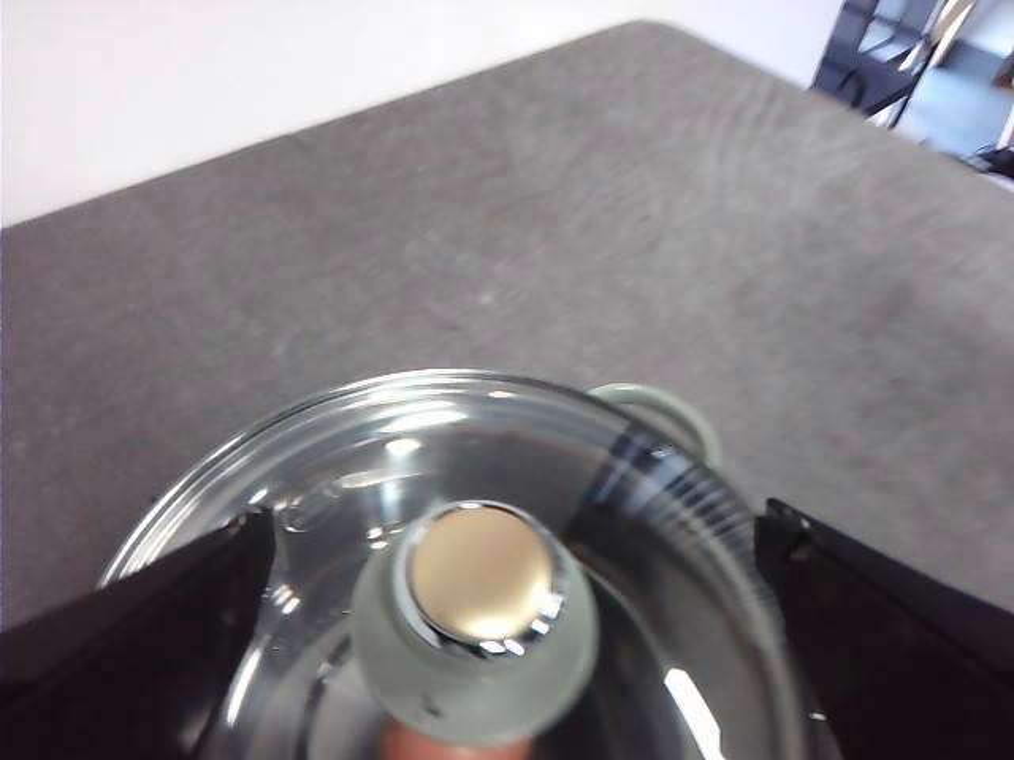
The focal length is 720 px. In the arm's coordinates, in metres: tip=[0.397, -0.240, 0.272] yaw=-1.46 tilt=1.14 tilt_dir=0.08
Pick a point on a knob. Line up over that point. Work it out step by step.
Knob: at (484, 608)
Spot straight below the gripper: (496, 699)
Gap right in the picture: about -0.004 m
Gap up in the picture: about 0.017 m
Picture right, in the arm's axes = (cos(yaw), sin(yaw)) = (cos(-1.46), sin(-1.46)) = (0.111, -0.994)
Picture up, in the arm's axes = (-sin(yaw), cos(yaw)) = (0.994, 0.111)
Move = gap right * picture right + gap up * picture up = -0.004 * (0.111, -0.994) + 0.017 * (0.994, 0.111) = (0.016, 0.006) m
Target = tip + move = (0.397, -0.240) + (0.016, 0.006) = (0.413, -0.234) m
Length of the move = sqrt(0.016^2 + 0.006^2) = 0.017 m
Lined up to begin with (within 0.02 m)? 0.017 < 0.02, so yes
